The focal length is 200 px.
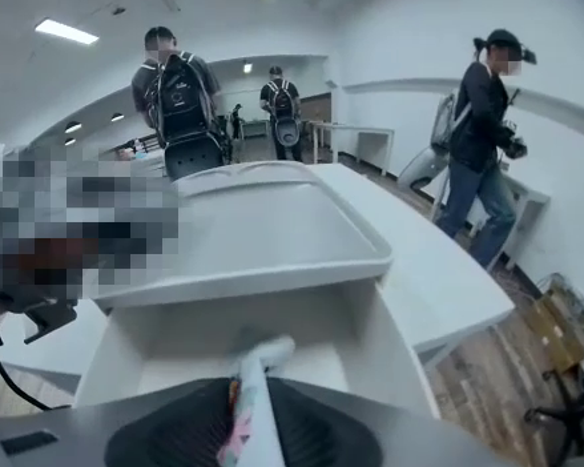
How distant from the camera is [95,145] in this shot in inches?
130.84

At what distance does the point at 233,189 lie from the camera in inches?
8.01

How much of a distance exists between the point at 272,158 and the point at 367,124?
199.4cm

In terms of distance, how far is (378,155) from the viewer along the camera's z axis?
134.45 inches

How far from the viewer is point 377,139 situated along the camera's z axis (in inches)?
131.57

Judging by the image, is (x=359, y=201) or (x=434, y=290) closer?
(x=434, y=290)

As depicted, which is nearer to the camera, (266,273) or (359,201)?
(266,273)

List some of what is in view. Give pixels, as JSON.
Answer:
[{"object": "small white packet", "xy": [256, 447]}]

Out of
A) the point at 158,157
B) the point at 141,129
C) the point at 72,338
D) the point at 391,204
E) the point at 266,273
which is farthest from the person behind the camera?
the point at 141,129

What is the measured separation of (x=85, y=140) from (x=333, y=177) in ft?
19.262

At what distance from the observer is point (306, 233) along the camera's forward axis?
0.137m

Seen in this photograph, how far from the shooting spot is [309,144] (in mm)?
5248

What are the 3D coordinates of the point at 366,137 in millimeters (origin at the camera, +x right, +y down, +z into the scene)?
(1371, -1750, 3615)

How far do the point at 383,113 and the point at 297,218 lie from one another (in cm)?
369.7

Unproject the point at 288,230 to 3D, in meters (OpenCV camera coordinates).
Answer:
(-0.003, -0.002, 0.139)

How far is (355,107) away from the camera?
361.7cm

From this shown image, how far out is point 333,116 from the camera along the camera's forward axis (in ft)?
13.900

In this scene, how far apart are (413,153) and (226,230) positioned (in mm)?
3244
